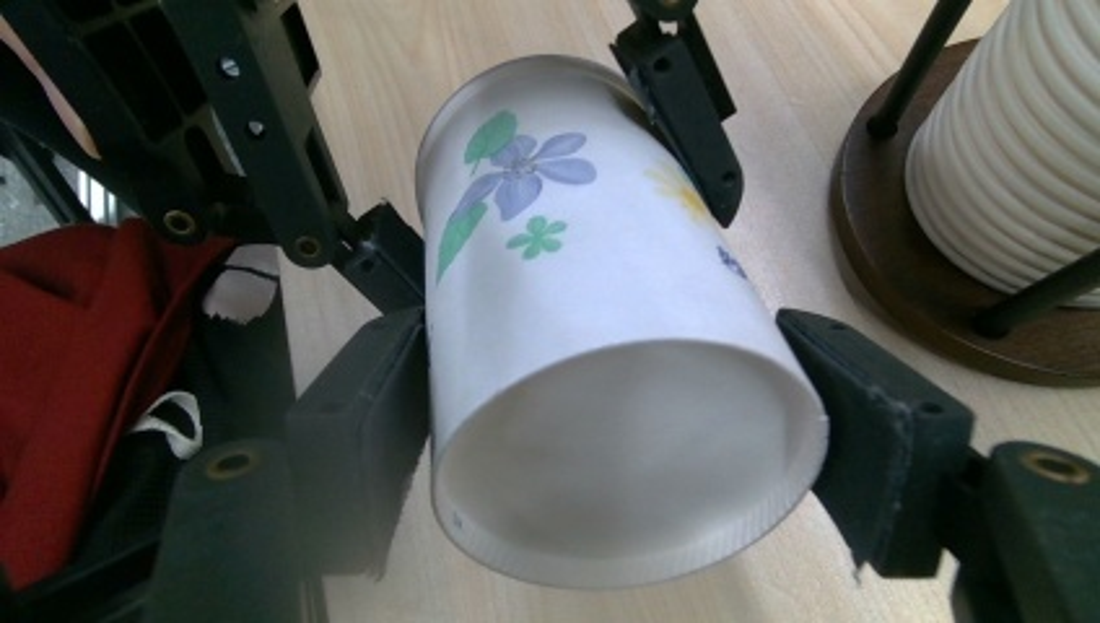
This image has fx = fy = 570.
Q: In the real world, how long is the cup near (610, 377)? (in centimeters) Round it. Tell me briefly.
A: Approximately 9 cm.
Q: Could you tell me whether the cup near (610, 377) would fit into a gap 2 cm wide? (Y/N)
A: N
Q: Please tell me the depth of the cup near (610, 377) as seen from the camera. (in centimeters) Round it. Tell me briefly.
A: It's roughly 7 cm from the lens.
